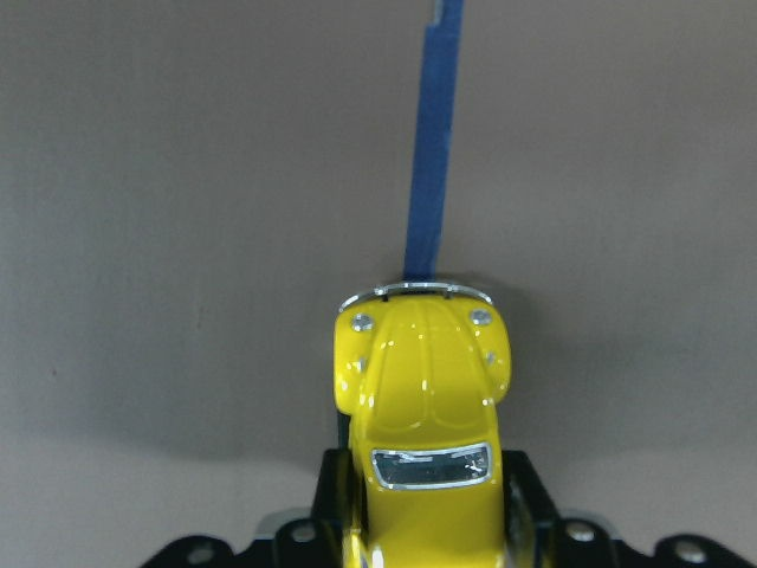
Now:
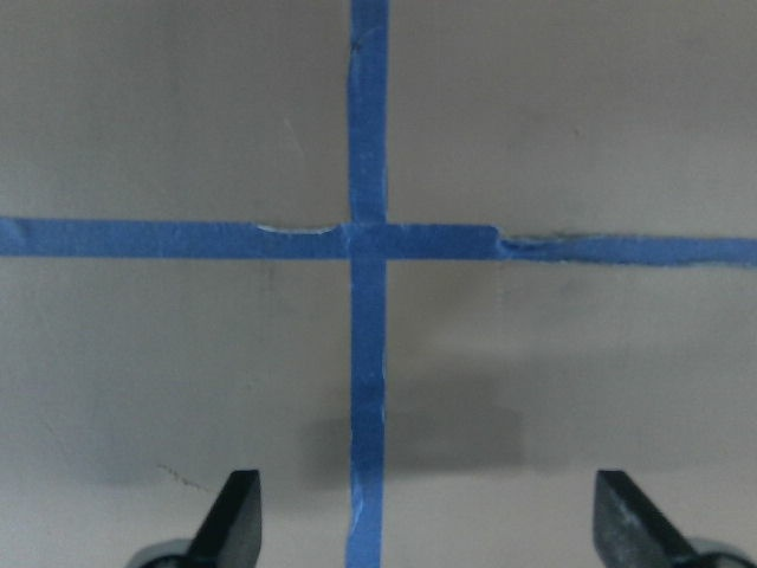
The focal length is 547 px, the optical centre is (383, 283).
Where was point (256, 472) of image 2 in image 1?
on the gripper
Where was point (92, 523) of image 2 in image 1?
out of view
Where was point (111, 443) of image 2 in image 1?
out of view
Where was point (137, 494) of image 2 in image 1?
out of view
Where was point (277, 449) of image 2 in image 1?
out of view
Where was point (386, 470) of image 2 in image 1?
out of view
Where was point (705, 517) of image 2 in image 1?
out of view
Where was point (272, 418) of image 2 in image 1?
out of view
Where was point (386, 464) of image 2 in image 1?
out of view
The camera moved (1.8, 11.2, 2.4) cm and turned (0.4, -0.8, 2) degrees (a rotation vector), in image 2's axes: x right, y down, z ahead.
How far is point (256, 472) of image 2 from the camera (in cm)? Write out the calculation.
Match in image 1: it moves with the camera, so can't triangulate
Depth by eye ≈ 14.4 cm
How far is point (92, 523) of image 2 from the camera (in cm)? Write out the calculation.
Match in image 1: out of view, so can't triangulate
Depth by eye ≈ 16.4 cm
